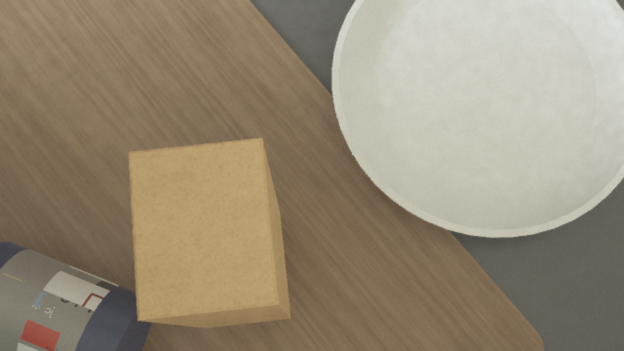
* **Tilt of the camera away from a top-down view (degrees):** 13°
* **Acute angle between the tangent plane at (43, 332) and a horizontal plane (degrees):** 10°
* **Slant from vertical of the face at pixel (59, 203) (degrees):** 90°
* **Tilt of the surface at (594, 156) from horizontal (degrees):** 18°
